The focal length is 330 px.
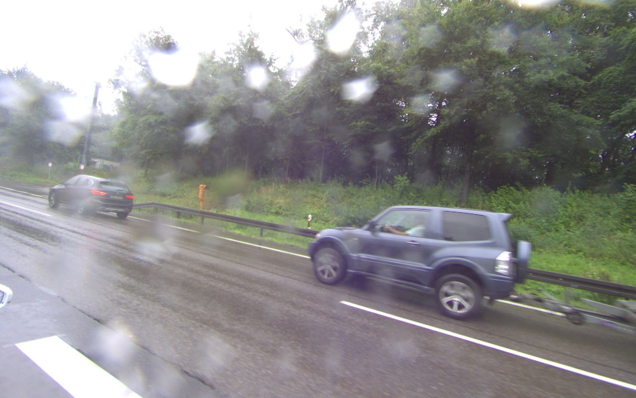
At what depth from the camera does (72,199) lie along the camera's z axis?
1355cm

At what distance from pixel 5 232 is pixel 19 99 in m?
53.9

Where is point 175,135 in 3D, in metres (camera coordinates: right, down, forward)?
(-12.28, -5.94, 27.94)

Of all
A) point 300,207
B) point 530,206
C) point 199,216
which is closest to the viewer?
point 530,206

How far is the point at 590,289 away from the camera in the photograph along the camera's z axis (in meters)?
8.24

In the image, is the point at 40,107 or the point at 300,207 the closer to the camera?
the point at 300,207

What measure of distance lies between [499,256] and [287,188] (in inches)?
674

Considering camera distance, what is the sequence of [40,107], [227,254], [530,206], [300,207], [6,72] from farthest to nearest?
1. [6,72]
2. [40,107]
3. [300,207]
4. [530,206]
5. [227,254]

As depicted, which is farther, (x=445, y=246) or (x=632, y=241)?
(x=632, y=241)

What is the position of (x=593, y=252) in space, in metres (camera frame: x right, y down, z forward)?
(9.14, 1.44, 10.91)

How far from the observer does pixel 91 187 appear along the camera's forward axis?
43.3ft

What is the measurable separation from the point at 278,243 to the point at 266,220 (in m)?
3.41

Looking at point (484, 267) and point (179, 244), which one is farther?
point (179, 244)

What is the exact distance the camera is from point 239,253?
914 cm

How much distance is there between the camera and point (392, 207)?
48.1 feet

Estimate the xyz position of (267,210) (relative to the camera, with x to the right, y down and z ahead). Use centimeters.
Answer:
(-284, 15, 1784)

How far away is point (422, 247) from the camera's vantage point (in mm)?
5941

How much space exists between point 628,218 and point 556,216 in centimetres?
233

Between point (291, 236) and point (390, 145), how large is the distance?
8.87m

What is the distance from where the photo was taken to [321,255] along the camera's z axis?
39.6ft

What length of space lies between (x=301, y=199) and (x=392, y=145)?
626 cm

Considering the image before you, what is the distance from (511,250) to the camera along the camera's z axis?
5.29 m

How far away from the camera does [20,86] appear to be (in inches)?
2056
